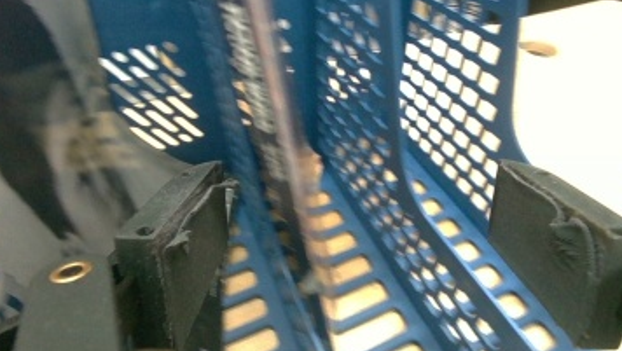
Estimate how far from the lens point column 35, row 61 is. Give it in centimetres. Digits only.
16.1
Between point column 35, row 61 and point column 385, row 257, what's the distance? Give it in centimetres. Digits only.
24.3
What distance is point column 530, row 124 from the camera at? Give it in centimetres. Digits only.
40.1
Point column 516, row 220 is how far from the camera? Give it in centimetres. Digits only.
8.8
what is distance of point column 385, row 257 to the camera
Give it in centimetres. Digits only.
29.0
Would point column 186, row 282 be farther from the viewpoint than point column 364, row 306?
no
What's the range from the camera to point column 525, row 178? Give it in centimetres. Digits only.
8.5
